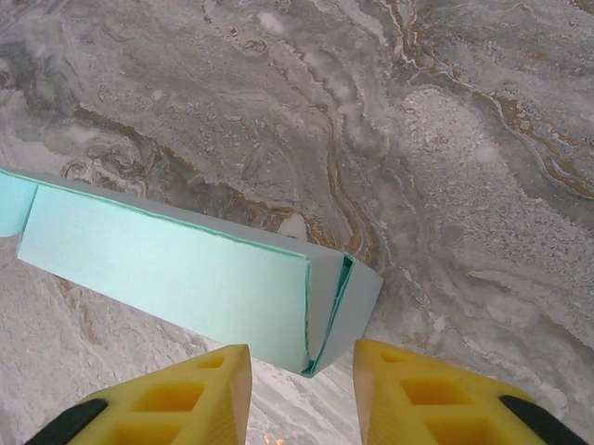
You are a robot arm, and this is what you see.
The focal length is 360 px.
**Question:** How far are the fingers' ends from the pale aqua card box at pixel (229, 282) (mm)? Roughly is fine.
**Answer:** 41

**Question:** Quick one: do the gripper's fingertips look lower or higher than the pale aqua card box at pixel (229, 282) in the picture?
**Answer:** lower

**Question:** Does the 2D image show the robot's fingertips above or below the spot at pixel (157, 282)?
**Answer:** below

